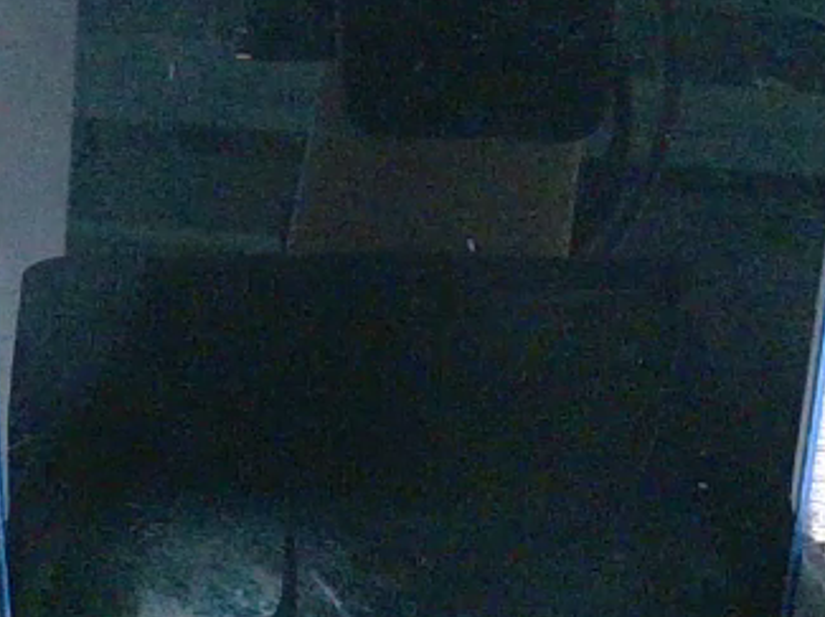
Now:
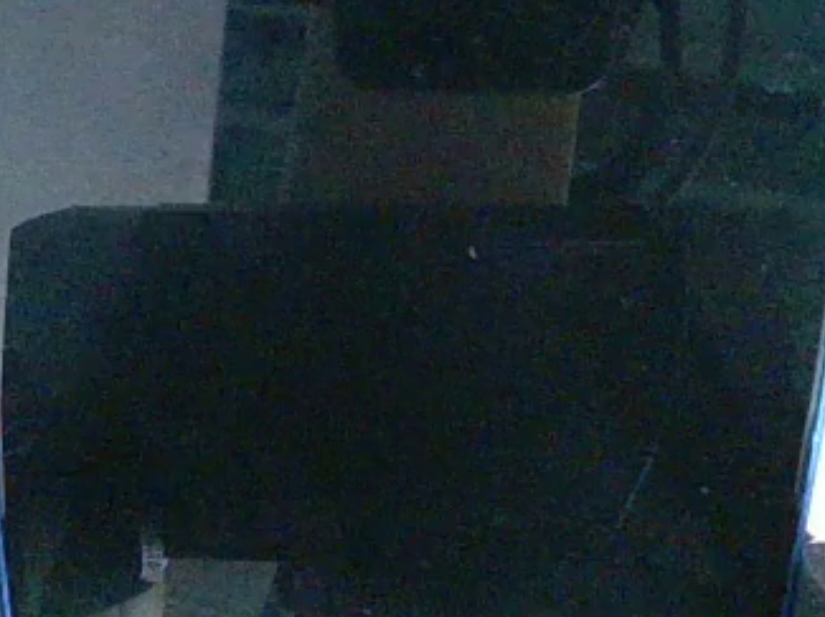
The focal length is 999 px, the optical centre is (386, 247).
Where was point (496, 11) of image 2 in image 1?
moved
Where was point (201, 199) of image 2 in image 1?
moved
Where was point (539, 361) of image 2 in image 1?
moved
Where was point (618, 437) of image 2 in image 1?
moved
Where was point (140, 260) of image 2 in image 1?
moved
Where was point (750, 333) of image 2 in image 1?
moved
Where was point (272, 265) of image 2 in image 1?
moved
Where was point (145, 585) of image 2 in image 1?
moved
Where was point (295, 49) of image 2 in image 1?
moved
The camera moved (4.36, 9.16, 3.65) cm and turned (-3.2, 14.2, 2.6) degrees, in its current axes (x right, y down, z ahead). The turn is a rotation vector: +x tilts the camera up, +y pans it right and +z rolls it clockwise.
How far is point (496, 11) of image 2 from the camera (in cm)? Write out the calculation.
Match in image 1: it moved, so can't triangulate
Depth ~ 7.3 cm
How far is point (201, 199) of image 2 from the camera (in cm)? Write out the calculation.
Match in image 1: it moved, so can't triangulate
Depth ~ 7.7 cm
